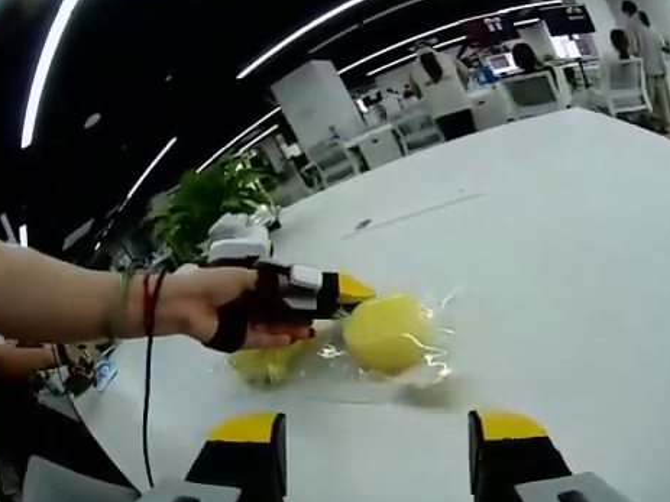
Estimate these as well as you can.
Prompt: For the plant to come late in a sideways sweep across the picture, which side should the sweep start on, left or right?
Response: Right

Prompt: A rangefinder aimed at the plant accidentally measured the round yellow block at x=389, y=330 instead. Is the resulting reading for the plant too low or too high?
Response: Too low

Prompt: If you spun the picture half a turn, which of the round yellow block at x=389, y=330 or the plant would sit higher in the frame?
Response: The round yellow block

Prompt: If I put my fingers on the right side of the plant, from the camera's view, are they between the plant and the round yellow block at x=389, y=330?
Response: Yes

